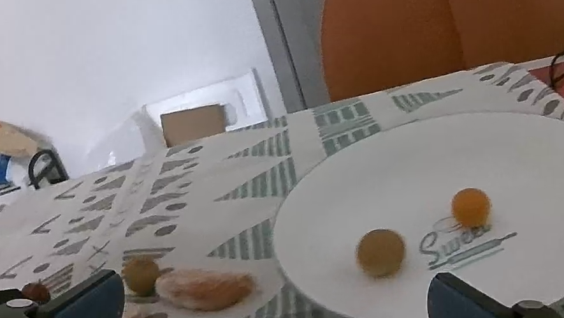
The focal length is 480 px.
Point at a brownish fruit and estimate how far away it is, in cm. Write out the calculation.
Position in the image: (381, 247)
Edge pixels: (356, 253), (404, 253)
Size in the image = 404 − 356 = 48 px
Actual size ≈ 2.6 cm
Distance = focal length × actual size / size in the image = 480 × 2.6 / 48 = 26.0 cm
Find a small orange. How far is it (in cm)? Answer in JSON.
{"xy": [470, 207], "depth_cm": 25.4}
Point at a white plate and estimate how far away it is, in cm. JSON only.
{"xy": [562, 192], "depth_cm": 24.0}
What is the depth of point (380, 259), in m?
0.24
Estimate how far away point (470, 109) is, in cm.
40.7
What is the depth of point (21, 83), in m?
1.76
